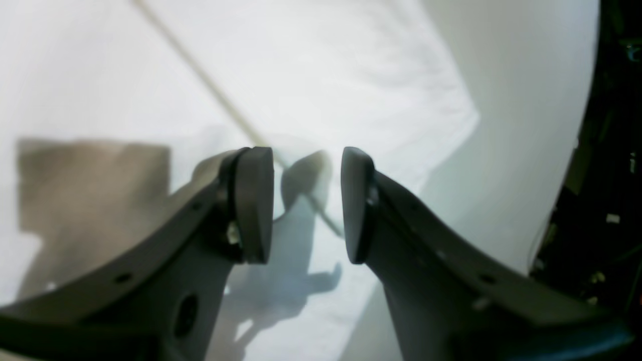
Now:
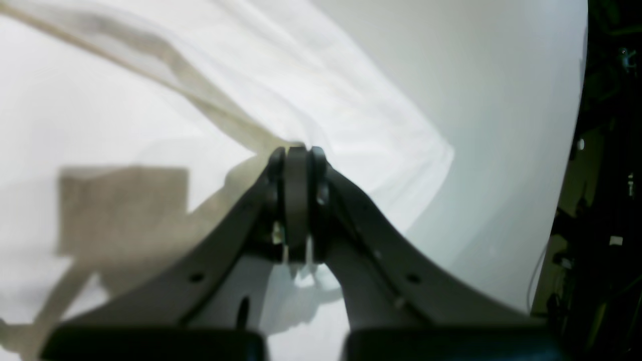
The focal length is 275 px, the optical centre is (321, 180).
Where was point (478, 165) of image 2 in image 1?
[502, 120]
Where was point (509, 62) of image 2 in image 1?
[544, 24]
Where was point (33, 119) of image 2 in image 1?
out of view
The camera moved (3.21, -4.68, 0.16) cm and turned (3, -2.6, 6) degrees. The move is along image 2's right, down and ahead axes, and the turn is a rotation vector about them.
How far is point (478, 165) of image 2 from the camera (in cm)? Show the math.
Match in image 1: (502, 120)
Lens distortion: small
With the camera's turn undone = (502, 120) rotated by (-3, 2.6, -6) degrees = (511, 114)
Parallax in y = 114 - 165 = -51 px
Pixels from centre = 114 - 180 = -66 px
Depth = (focal length * move down - pixels from centre * move ahead) / parallax = (275 * (-4.68) - (-66) * 0.16) / (-51) = (-1287 - (-10.56)) / (-51) = -1276.44 / (-51) = 25.0 cm
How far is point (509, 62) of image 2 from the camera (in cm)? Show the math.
Match in image 1: (544, 24)
Lens distortion: small
With the camera's turn undone = (544, 24) rotated by (-3, 2.6, -6) degrees = (541, 14)
Parallax in y = 14 - 62 = -48 px
Pixels from centre = 14 - 180 = -166 px
Depth = (focal length * move down - pixels from centre * move ahead) / parallax = (275 * (-4.68) - (-166) * 0.16) / (-48) = (-1287 - (-26.56)) / (-48) = -1260.44 / (-48) = 26.3 cm
